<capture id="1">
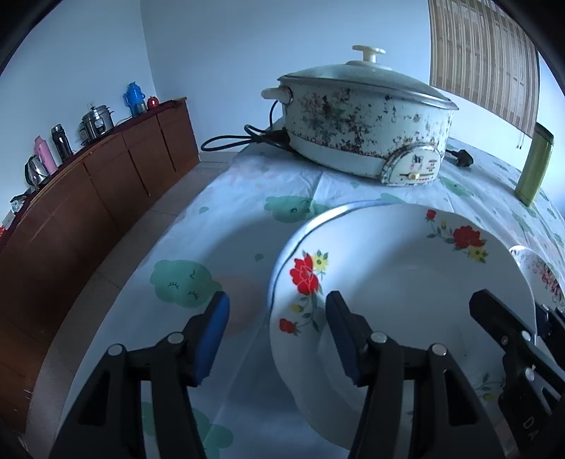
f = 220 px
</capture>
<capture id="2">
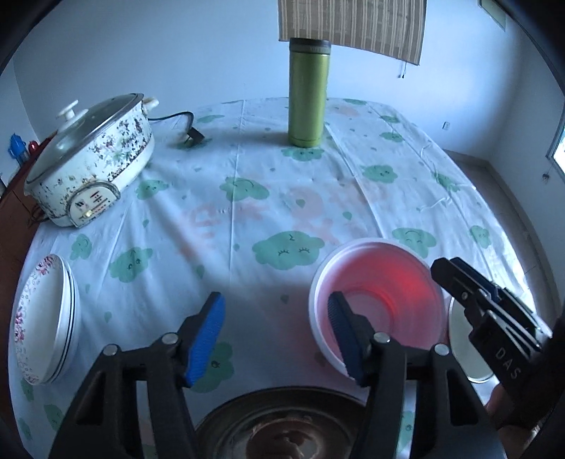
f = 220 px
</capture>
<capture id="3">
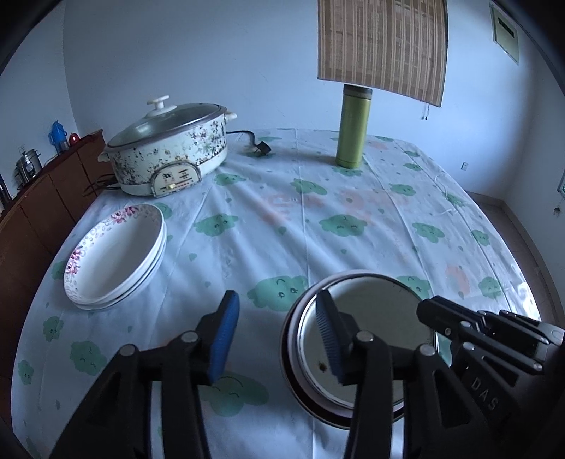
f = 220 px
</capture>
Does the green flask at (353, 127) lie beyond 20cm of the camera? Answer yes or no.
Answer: yes
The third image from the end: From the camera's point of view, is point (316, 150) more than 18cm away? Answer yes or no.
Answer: yes
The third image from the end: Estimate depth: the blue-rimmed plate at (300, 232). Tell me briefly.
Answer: 14.7cm.
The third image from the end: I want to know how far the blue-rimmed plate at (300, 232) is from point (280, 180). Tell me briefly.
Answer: Just about 13.0cm.
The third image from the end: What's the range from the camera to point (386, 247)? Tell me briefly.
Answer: Close to 15.1cm.
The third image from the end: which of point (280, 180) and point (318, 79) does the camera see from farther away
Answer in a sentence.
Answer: Point (280, 180) is farther.
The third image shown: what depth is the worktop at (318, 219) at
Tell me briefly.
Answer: 31.8cm.
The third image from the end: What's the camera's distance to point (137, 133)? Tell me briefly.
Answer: About 132.9cm from the camera.
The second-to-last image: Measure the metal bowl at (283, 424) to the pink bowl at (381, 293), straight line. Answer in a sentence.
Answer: It's about 14.1cm.
